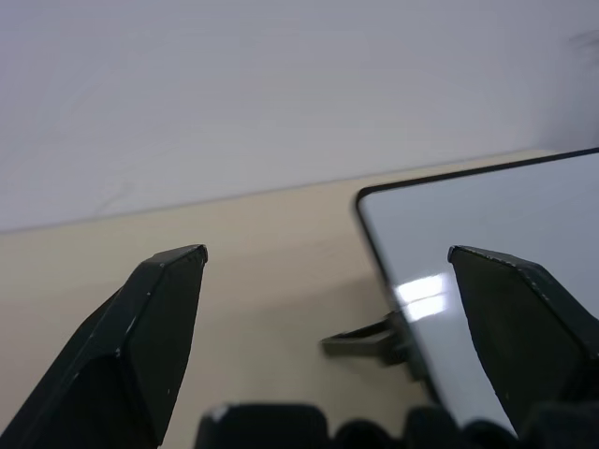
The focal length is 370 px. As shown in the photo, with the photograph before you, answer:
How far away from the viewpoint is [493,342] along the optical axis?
0.08m

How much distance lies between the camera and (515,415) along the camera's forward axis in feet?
0.24

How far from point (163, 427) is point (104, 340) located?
0.077 ft

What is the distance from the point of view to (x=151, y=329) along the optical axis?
65 mm

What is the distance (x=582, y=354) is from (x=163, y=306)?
7.3 centimetres

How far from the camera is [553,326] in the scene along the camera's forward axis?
2.51 inches

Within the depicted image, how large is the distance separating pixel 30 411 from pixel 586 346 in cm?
8.6

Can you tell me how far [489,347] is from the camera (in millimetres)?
82

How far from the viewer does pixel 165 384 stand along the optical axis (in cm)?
7.0

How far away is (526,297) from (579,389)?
0.66 inches

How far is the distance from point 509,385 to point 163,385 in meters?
0.07

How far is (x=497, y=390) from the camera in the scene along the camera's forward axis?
8.0 centimetres

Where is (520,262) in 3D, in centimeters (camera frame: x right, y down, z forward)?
(4.7, 0.8, 7.8)

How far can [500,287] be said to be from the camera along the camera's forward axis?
79mm

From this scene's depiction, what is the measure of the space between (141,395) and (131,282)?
0.068 ft

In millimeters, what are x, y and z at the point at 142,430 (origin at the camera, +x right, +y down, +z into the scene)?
(-28, 37, 66)

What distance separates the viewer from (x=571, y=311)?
0.07 meters

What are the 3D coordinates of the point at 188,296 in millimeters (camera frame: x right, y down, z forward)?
(-26, 16, 86)
